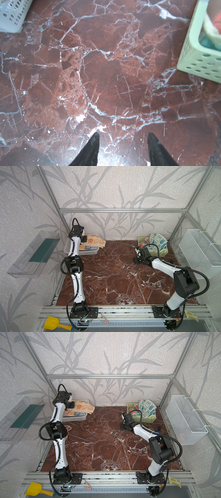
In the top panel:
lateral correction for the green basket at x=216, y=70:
right
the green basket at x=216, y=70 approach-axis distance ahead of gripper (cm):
6.6
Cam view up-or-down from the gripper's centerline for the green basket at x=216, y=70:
up
